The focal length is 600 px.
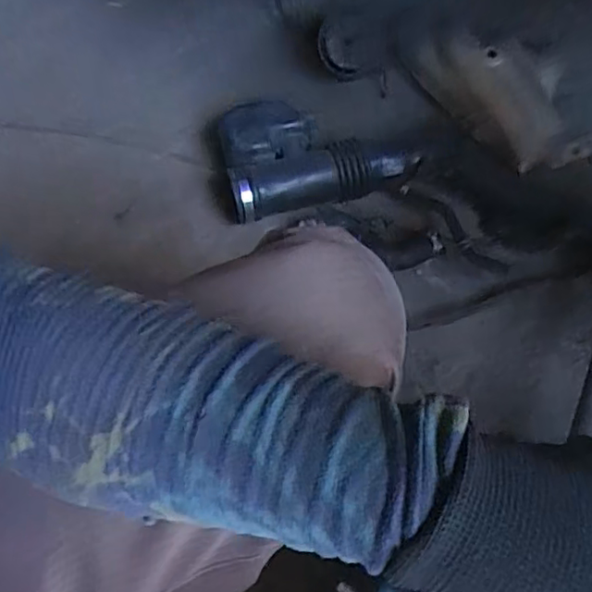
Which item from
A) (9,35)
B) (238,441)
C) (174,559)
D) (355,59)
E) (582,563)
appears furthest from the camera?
(9,35)

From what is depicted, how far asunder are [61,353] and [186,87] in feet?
2.694

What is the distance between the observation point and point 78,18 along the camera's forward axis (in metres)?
1.026

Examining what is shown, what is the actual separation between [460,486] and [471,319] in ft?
2.218

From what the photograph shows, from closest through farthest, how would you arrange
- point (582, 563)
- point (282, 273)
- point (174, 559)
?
point (582, 563) < point (282, 273) < point (174, 559)

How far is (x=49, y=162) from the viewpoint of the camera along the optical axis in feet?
3.489

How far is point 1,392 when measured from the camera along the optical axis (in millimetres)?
248

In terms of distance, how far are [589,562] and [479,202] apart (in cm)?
73.4

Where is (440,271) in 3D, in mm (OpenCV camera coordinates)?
(210, -35, 857)

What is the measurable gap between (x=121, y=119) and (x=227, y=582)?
0.832m

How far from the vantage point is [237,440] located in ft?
0.724

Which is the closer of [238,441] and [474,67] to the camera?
[238,441]

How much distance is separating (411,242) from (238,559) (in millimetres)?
590

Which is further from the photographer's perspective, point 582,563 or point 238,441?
point 238,441

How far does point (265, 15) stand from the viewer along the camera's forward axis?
3.569ft

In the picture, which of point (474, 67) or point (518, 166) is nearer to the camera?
point (518, 166)

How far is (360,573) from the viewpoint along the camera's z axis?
64.6 cm

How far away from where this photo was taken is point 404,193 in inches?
34.83

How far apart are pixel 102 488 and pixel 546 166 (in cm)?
78.6

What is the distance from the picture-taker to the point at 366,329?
0.307m

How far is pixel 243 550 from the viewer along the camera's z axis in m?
0.357

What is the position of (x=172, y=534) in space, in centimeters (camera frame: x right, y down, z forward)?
(-6.6, 12.9, 32.5)

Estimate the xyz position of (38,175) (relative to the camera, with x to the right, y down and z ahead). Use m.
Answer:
(-0.445, -0.208, 1.090)
